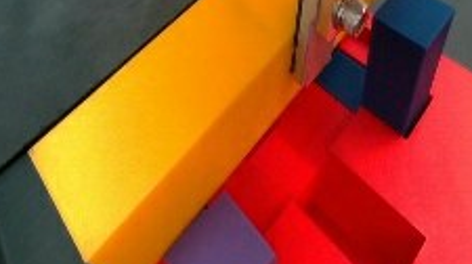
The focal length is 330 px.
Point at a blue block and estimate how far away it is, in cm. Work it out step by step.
Position in the image: (410, 32)
Opposite edges: (369, 49), (436, 68)
Apparent size = sqrt((436 - 369)^2 + (68 - 49)^2) = 70 px
True size: about 3.7 cm
Depth = focal length * true size / apparent size = 330 * 3.7 / 70 = 17.4 cm
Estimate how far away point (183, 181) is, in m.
0.107
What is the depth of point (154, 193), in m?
0.098
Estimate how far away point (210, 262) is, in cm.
11.9
